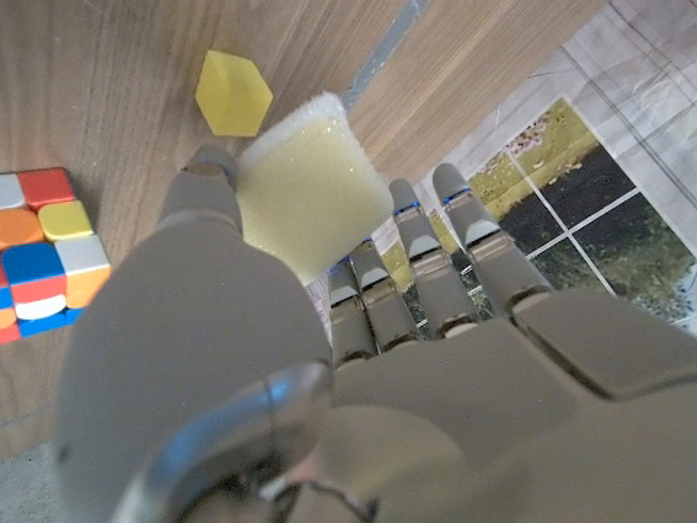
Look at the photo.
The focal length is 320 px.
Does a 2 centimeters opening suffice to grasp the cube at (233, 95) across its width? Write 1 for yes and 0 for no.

0

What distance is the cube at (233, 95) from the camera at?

Roughly 15.2 centimeters.

